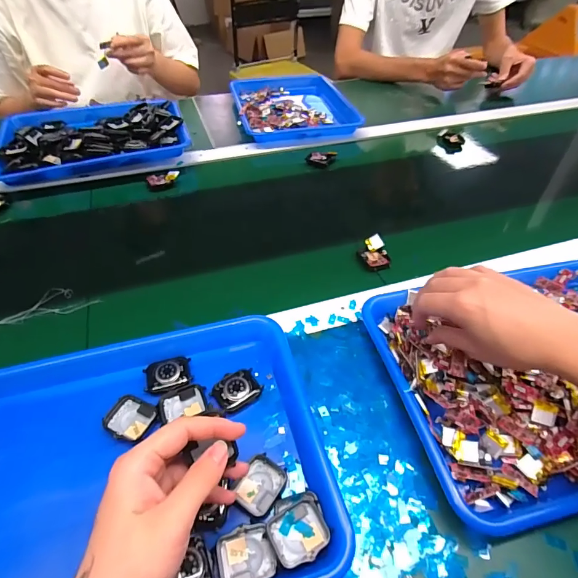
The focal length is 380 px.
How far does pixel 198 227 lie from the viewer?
1.109 m

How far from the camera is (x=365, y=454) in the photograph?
13.89 inches

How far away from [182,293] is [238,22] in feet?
6.643

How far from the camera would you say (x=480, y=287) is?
0.330 metres

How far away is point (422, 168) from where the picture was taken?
1609mm

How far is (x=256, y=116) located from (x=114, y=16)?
39.8cm

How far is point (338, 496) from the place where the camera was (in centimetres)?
30.8

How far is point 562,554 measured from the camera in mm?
307

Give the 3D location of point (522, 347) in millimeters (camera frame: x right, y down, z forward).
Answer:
(186, 46, 305)

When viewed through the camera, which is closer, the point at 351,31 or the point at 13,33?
the point at 13,33

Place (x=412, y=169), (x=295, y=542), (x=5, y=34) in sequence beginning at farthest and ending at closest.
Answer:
(x=412, y=169) > (x=5, y=34) > (x=295, y=542)

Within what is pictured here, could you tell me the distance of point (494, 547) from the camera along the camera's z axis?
30.5 cm

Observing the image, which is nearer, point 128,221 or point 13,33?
point 13,33

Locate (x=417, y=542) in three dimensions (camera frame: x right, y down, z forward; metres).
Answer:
(0.103, 0.204, 0.308)

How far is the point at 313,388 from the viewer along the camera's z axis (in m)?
0.392

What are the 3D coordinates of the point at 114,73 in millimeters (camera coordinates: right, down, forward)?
(-404, -500, 886)

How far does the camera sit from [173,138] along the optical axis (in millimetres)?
695

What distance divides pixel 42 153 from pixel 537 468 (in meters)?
0.808

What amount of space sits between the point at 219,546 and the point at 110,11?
1.023 m

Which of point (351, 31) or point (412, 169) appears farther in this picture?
point (412, 169)

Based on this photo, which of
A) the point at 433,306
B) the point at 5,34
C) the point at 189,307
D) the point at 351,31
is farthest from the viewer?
the point at 351,31

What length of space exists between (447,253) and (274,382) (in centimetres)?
119.6

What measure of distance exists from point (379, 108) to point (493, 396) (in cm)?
90.2
